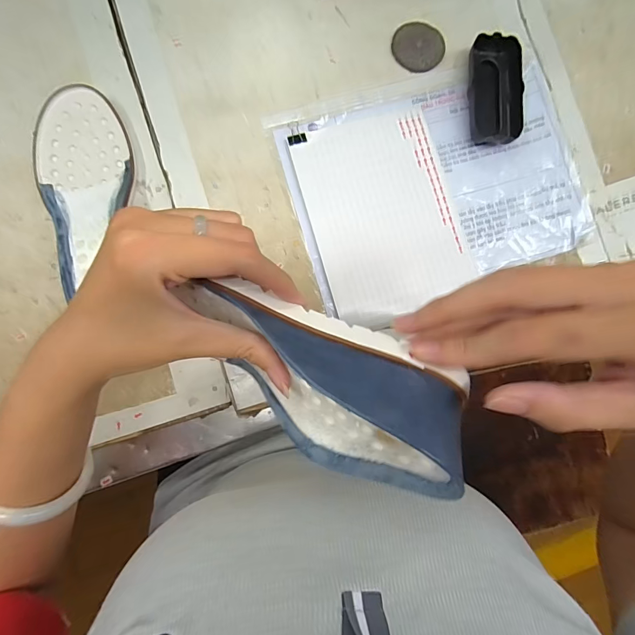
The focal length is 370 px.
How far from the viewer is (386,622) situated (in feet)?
0.540

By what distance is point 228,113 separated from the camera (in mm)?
385

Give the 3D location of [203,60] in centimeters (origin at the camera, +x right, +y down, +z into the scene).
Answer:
(-11.8, -26.7, 38.7)

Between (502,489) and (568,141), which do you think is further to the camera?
(502,489)

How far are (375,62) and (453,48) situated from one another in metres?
0.090

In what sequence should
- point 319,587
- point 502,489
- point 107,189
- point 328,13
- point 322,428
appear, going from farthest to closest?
point 502,489, point 328,13, point 107,189, point 322,428, point 319,587

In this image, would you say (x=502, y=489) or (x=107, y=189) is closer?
(x=107, y=189)

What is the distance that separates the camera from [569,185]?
1.301 ft

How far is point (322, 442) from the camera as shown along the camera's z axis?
212 millimetres

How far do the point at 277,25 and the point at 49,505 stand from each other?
0.477 m

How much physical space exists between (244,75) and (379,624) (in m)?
0.460

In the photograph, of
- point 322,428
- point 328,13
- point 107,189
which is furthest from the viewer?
point 328,13

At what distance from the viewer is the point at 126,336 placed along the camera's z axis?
182 millimetres

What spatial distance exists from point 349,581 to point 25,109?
0.494 m

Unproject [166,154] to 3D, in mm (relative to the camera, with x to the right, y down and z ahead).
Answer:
(-154, -167, 380)

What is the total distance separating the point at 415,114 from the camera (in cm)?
39.6

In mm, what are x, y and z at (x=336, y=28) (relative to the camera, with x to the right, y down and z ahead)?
(21, -311, 401)

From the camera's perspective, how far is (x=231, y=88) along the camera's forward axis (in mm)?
387

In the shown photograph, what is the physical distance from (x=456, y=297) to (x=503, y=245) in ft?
0.874

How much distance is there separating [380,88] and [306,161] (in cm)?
12.0

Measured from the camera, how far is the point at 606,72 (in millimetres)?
422

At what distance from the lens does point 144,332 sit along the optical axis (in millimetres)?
183

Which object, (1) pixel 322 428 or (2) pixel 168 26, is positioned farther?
(2) pixel 168 26
